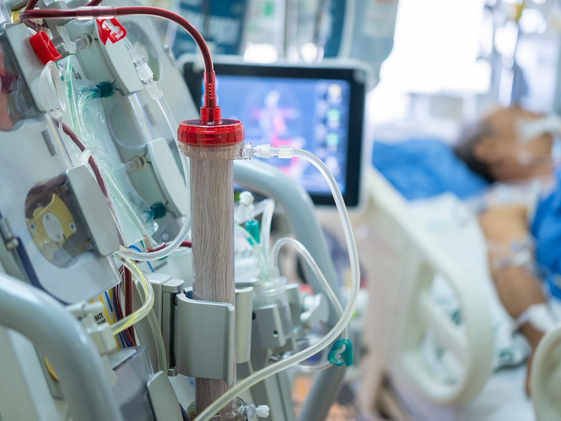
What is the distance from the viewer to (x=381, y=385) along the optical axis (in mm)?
2130

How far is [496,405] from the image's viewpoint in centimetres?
166

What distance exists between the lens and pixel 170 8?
6.64 ft

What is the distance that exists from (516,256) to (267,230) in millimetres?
1714

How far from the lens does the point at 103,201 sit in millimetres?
615

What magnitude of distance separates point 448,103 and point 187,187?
11.0ft

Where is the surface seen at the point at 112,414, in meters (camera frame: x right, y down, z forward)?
(-0.14, 0.17, 0.49)

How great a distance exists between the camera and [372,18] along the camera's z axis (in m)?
1.93

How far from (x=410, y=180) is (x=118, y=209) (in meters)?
2.12

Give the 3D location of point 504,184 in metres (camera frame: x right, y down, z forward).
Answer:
(1.12, -0.13, 2.90)

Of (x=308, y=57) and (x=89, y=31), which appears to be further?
(x=308, y=57)

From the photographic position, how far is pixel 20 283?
0.48 meters

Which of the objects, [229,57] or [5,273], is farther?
[229,57]

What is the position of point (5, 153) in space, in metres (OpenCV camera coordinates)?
(-0.27, -0.06, 0.56)

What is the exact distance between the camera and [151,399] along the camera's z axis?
615 mm

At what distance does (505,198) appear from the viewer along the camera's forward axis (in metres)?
2.68

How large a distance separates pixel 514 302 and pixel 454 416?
0.56 meters

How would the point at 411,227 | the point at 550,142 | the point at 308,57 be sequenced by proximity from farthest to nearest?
the point at 550,142 > the point at 308,57 > the point at 411,227

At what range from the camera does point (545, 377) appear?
1.11 metres

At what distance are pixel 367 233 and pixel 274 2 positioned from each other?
1.11 m

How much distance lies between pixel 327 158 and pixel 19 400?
1.22m

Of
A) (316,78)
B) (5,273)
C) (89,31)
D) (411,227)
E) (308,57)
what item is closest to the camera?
(5,273)

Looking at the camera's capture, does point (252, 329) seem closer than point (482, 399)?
Yes
